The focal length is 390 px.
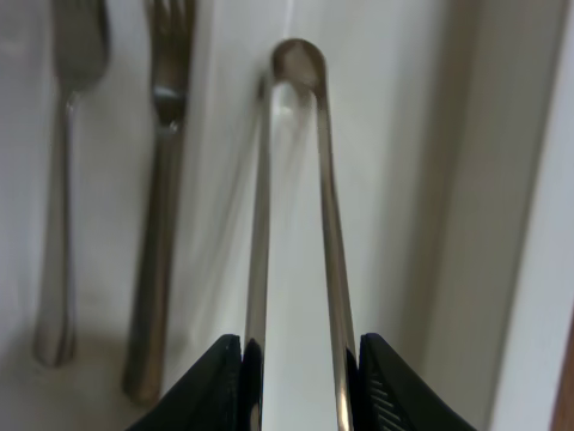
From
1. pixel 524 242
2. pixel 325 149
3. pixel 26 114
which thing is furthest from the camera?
pixel 26 114

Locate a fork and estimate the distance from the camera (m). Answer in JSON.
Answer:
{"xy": [162, 216], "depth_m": 0.170}

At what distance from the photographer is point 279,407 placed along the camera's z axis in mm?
167

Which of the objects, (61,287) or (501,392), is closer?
(501,392)

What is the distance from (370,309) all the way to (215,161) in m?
0.09

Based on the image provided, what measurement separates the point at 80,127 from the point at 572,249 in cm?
18.8

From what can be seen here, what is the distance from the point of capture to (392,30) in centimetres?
14.7

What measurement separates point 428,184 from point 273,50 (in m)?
0.08

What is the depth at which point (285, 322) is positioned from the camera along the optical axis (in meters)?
0.16

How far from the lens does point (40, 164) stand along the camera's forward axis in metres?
0.18

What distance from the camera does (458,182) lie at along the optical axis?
142 mm

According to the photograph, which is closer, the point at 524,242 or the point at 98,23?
the point at 524,242

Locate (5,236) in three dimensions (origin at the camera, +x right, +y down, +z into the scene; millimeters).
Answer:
(-122, 9, 173)

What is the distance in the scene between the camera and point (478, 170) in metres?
0.13

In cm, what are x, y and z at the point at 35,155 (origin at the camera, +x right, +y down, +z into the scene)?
(-11.1, -2.7, 17.6)

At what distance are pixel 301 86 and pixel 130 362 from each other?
0.14 m

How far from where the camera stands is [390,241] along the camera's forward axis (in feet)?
0.50

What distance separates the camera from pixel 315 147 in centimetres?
15.5
